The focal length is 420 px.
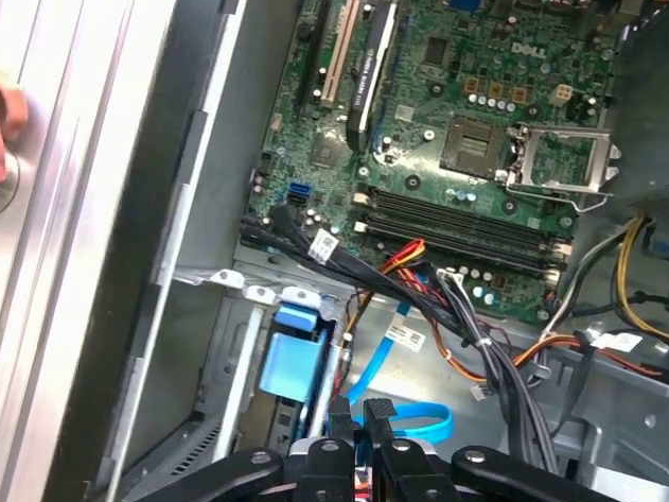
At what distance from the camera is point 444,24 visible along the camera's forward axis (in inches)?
13.00

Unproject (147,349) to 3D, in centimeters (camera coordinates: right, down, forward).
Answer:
(-7.9, 4.2, 17.7)

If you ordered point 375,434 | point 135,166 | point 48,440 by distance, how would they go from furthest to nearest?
point 48,440 > point 135,166 > point 375,434

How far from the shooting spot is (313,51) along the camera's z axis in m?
0.328

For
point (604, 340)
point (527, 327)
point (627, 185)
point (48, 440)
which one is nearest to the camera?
point (604, 340)

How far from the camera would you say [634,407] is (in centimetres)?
20.5

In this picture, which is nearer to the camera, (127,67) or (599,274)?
(599,274)

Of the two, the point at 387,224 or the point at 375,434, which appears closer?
the point at 375,434

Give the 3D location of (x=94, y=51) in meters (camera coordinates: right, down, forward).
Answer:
(-0.210, -0.174, 0.365)

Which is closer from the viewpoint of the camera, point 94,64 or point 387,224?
point 387,224

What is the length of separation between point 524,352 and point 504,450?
6.8 cm

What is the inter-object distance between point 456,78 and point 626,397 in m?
0.242

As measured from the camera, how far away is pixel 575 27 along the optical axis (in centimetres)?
32.2

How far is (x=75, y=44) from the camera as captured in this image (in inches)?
14.39

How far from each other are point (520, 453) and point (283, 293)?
146 millimetres

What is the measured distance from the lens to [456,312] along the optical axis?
0.261m

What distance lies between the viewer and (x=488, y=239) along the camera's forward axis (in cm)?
31.5

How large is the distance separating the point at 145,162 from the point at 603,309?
324 millimetres

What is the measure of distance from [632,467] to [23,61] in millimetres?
522

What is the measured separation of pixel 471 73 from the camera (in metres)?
0.326

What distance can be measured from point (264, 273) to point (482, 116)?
210mm

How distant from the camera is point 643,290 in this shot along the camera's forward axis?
319 mm

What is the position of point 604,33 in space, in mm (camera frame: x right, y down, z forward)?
(206, -165, 320)
